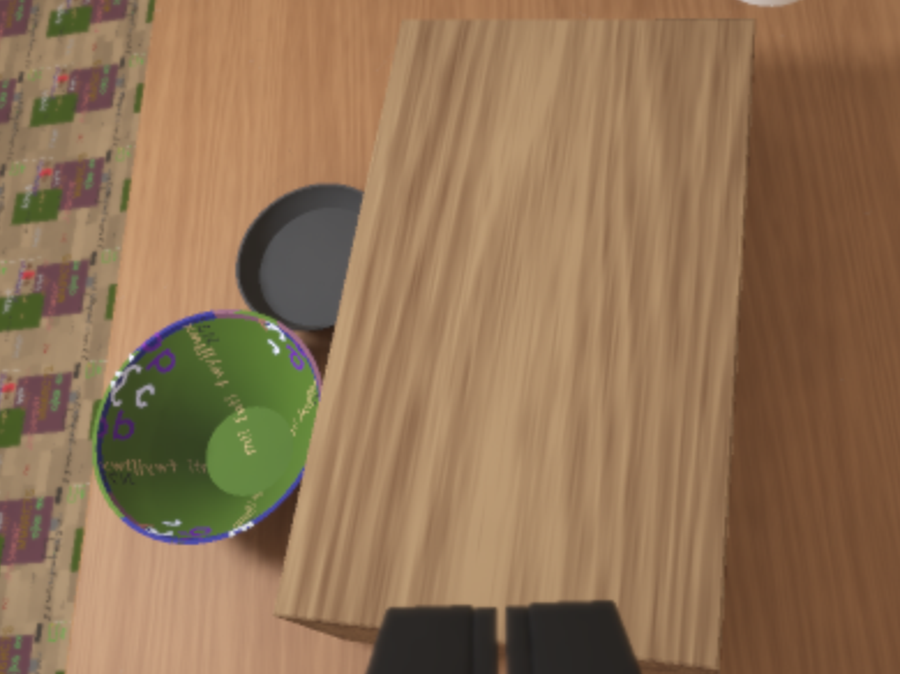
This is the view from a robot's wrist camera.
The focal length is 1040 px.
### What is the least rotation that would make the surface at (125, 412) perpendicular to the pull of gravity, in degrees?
60

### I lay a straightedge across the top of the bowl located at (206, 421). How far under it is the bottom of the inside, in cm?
4

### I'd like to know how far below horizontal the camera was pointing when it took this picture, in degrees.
64

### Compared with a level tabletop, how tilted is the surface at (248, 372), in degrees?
55

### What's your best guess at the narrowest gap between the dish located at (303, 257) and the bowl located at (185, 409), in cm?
2

